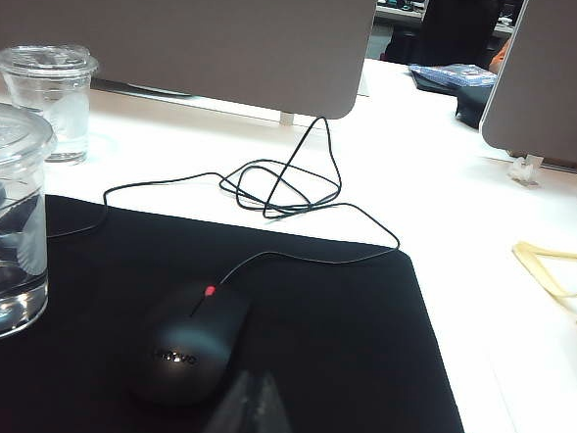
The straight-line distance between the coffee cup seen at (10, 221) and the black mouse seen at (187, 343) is 11.6 centimetres.
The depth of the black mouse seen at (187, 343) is 25.7 centimetres.
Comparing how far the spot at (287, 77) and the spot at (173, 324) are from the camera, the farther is the spot at (287, 77).
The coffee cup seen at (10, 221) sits 24.5 centimetres from the camera.
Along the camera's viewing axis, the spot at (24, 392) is 24.9 centimetres out.
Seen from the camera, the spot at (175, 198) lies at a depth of 46.5 centimetres.
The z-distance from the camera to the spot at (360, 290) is 36.7 centimetres.
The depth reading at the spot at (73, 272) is 33.8 centimetres.
